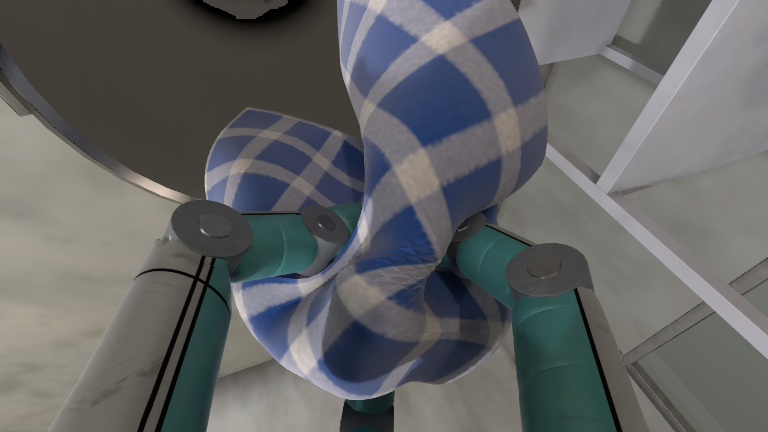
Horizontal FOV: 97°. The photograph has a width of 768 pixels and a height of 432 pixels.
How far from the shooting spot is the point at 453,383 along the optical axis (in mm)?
2464

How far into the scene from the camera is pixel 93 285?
1470 mm

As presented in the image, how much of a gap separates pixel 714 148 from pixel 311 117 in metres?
0.797

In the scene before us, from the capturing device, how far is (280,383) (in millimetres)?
2466

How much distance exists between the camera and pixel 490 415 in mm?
2328

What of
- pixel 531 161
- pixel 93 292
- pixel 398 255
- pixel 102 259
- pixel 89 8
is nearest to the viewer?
pixel 398 255

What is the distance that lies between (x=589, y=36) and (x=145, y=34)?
1.194m

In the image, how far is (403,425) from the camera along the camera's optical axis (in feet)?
7.512

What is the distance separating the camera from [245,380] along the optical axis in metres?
2.480

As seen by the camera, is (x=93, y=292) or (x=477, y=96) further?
(x=93, y=292)

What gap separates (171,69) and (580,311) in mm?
573

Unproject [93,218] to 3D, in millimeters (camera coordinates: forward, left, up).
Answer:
(1249, 1065, -9)

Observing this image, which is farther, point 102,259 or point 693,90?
point 102,259

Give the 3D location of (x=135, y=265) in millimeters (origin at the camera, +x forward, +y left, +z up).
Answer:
(1474, 1075, -214)

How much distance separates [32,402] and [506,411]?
2863 mm

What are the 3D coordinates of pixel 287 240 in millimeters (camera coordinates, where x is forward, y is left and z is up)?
(90, 25, -6)

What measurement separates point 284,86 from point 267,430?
2431mm

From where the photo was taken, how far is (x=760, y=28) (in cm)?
46.8

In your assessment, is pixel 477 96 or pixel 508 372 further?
pixel 508 372

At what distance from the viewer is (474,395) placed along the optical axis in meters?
2.411

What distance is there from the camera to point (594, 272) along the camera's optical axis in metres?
1.590

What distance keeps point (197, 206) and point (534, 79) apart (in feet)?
0.333

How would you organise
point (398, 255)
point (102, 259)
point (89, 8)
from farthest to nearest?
point (102, 259)
point (89, 8)
point (398, 255)
